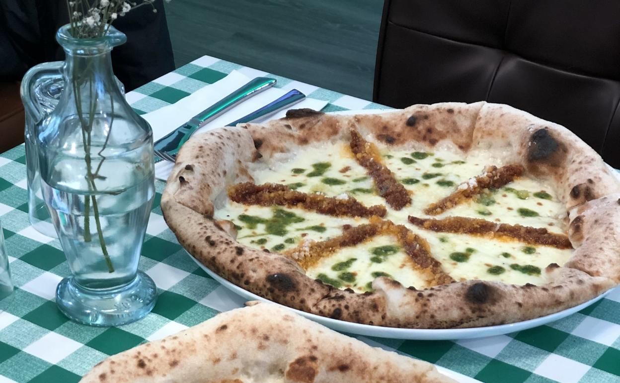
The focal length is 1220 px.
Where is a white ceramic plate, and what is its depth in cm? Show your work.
Pixel: (410, 333)
Edges: (190, 255), (595, 302)
Span in the image = √((595 - 190)² + (302 - 255)²) = 408 px
True span ≈ 25.4 cm
Depth = focal length × true span / span in the image = 1220 × 25.4 / 408 = 76.0 cm
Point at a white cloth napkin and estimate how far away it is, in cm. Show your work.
Pixel: (207, 99)
Edges: (153, 128), (327, 102)
Span in the image = √((327 - 153)² + (128 - 102)²) = 176 px
True span ≈ 15.7 cm
Depth = focal length × true span / span in the image = 1220 × 15.7 / 176 = 108.8 cm
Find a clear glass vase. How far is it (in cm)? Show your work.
Pixel: (97, 186)
Edges: (67, 25), (110, 325)
Span in the image = √((110 - 67)² + (325 - 25)²) = 303 px
True span ≈ 18.7 cm
Depth = focal length × true span / span in the image = 1220 × 18.7 / 303 = 75.3 cm
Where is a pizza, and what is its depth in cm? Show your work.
Pixel: (260, 355)
Edges: (99, 364), (452, 380)
Span in the image = √((452 - 99)² + (380 - 364)²) = 353 px
True span ≈ 20.4 cm
Depth = focal length × true span / span in the image = 1220 × 20.4 / 353 = 70.5 cm
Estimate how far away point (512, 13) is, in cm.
128.2
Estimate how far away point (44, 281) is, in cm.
83.6
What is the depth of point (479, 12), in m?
1.304
